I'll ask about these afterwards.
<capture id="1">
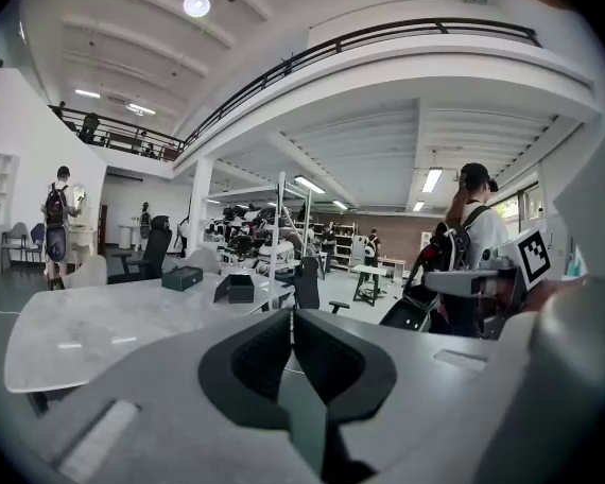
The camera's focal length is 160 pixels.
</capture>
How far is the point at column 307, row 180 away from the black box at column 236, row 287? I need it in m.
2.87
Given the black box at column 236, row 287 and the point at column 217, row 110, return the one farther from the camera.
point at column 217, row 110
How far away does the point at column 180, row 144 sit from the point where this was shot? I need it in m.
3.78
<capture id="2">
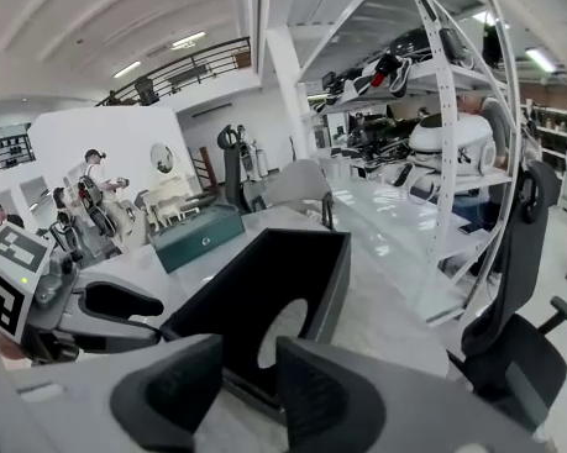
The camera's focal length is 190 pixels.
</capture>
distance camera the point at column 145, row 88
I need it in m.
3.41
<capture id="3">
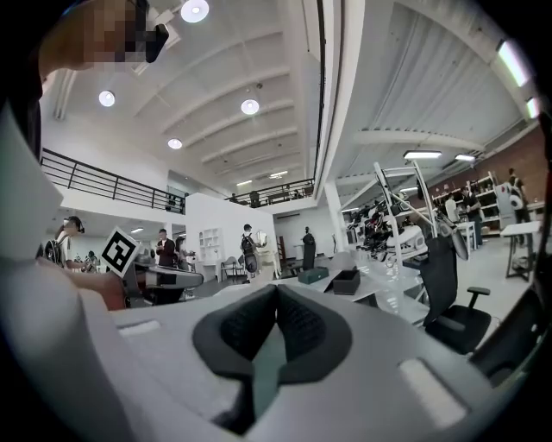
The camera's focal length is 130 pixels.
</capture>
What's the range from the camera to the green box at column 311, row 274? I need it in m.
1.01
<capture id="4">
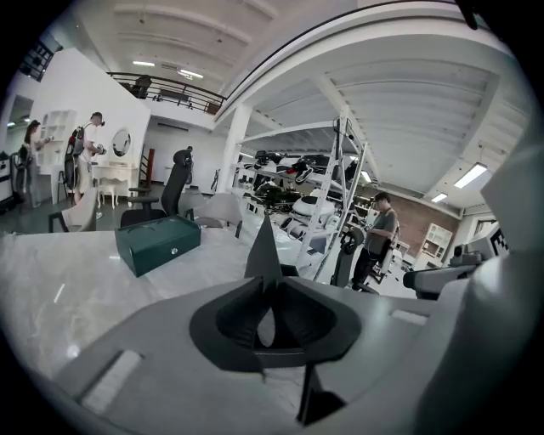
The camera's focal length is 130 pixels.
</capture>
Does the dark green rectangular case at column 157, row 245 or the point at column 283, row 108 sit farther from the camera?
point at column 283, row 108
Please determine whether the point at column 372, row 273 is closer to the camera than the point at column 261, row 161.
No.
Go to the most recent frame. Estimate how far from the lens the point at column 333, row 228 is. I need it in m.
1.24
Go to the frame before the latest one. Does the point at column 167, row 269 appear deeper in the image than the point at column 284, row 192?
No.
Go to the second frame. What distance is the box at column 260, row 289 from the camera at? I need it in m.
0.26
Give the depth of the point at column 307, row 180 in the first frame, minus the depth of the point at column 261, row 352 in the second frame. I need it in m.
2.96
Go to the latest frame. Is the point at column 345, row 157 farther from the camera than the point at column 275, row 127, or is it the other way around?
point at column 275, row 127
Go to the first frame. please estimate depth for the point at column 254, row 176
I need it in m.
4.14
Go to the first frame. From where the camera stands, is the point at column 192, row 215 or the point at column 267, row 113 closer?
point at column 267, row 113
